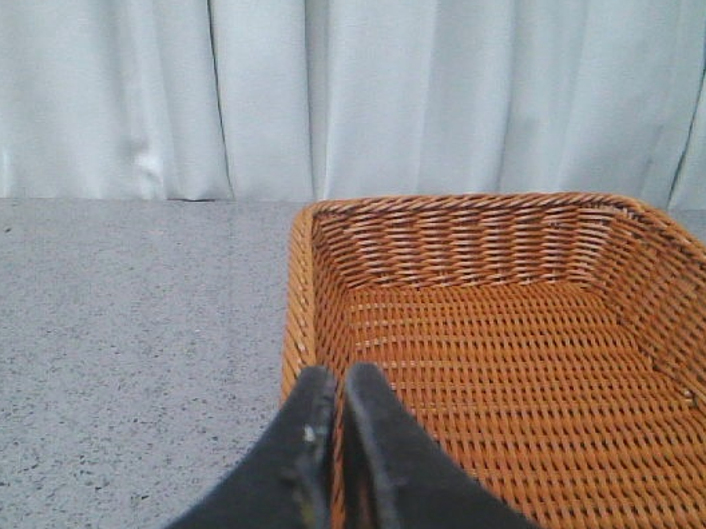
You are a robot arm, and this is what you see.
the spot at pixel (195,40) depth value ... 57 centimetres.
nearer of the spot at pixel (360,496) and the spot at pixel (198,350) ... The spot at pixel (360,496).
the spot at pixel (157,257) distance from lens ... 53 centimetres.
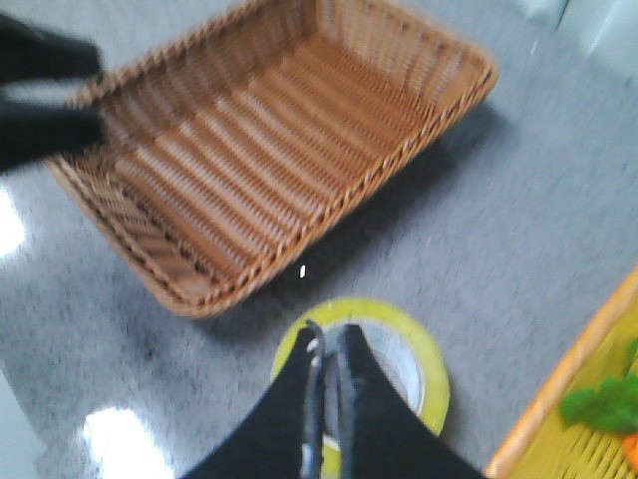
the spot at pixel (564,160) depth value ... 46 centimetres.
nearer of the spot at pixel (390,37) and the spot at pixel (10,79) ... The spot at pixel (10,79).
the spot at pixel (280,140) distance from lens ... 46 centimetres.
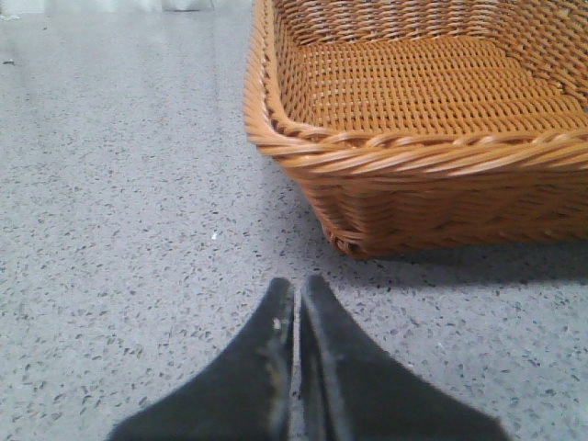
the spot at pixel (167,119) depth value ... 32 centimetres.
nearer of the spot at pixel (366,299) and the spot at pixel (75,396) ... The spot at pixel (75,396).
the spot at pixel (487,260) distance from lens ... 19 centimetres.
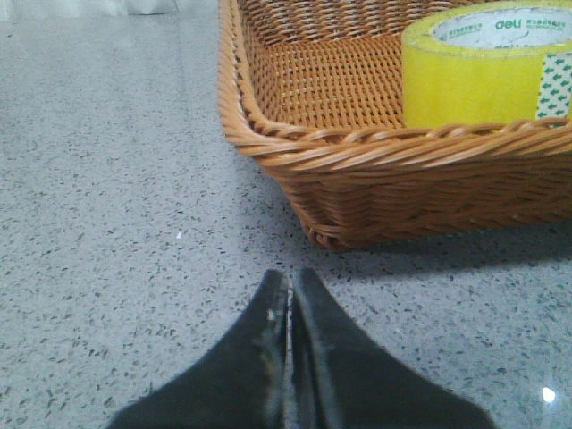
the spot at pixel (363,112) depth value ... 30 centimetres.
nearer of the spot at pixel (474,129) and the spot at pixel (340,369) ... The spot at pixel (340,369).
the spot at pixel (224,94) distance from lens ... 18 centimetres.
